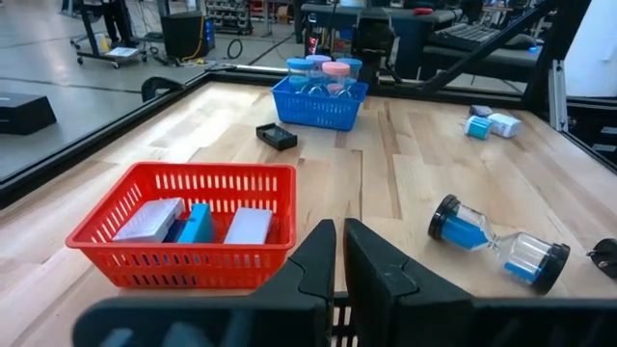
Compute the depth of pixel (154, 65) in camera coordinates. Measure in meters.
about 3.943 m
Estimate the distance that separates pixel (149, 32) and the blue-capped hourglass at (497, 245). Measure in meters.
about 4.995 m
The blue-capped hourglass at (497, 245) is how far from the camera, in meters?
about 0.285 m
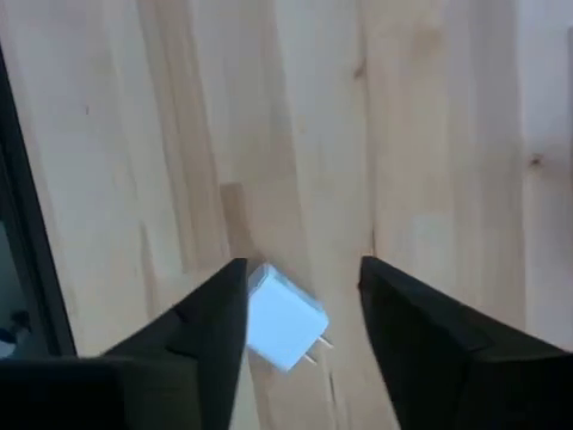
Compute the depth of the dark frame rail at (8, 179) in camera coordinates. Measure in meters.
about 0.200 m
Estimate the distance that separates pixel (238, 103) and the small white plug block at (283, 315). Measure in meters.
about 0.116 m
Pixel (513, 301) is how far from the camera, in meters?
about 0.248 m
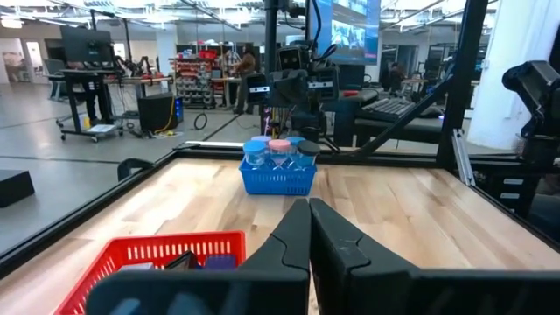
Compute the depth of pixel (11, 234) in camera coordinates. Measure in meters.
about 1.816 m
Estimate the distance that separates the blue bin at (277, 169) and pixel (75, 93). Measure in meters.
about 4.271 m
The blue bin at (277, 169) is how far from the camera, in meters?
about 0.546 m
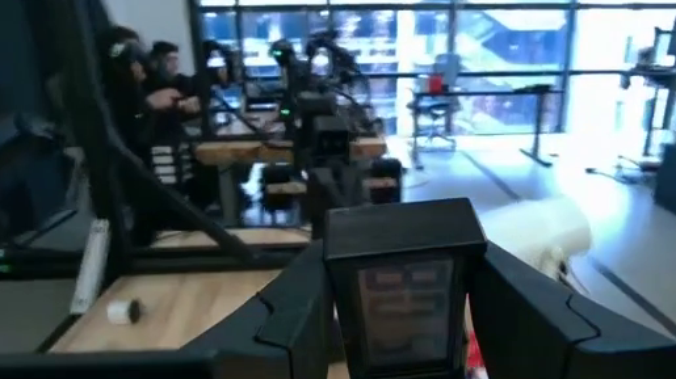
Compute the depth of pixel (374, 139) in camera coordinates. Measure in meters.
about 1.730 m
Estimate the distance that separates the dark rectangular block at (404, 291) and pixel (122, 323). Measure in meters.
about 0.647 m
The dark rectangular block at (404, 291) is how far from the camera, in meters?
about 0.099 m
